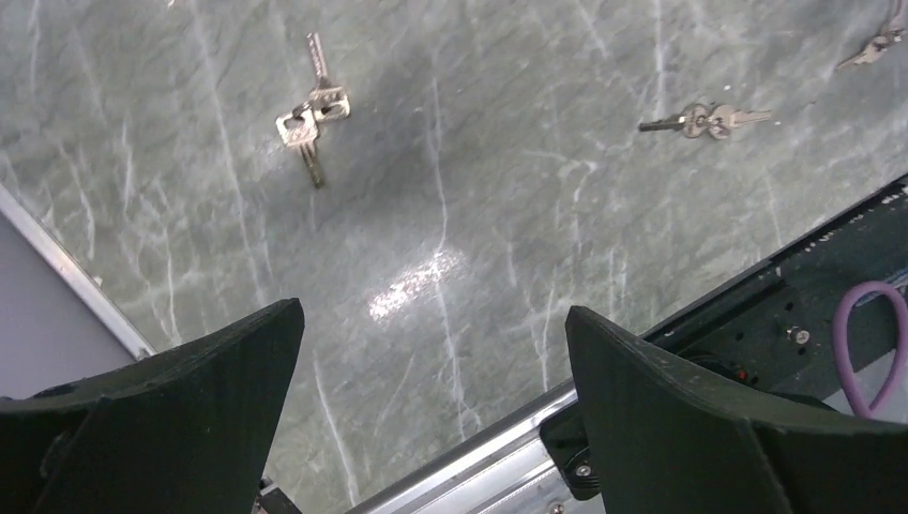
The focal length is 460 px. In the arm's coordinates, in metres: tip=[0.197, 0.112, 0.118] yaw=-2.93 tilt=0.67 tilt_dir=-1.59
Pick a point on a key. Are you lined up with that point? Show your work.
Key: at (329, 101)
Where the gripper would land, going straight down: (406, 242)
Gap right in the picture ≈ -0.038 m
Gap up in the picture ≈ 0.074 m
Picture right, in the arm's axes = (cos(yaw), sin(yaw)) = (cos(-2.93), sin(-2.93)) = (-0.978, -0.210)
Picture up, in the arm's axes = (-sin(yaw), cos(yaw)) = (0.210, -0.978)
Move = gap right * picture right + gap up * picture up = -0.038 * (-0.978, -0.210) + 0.074 * (0.210, -0.978) = (0.053, -0.064) m
Goal = tip + move = (0.197, 0.112) + (0.053, -0.064) = (0.250, 0.048) m
Length of the move = sqrt(0.053^2 + (-0.064)^2) = 0.083 m
Lined up (within 0.02 m)? 0.083 >= 0.02, so no
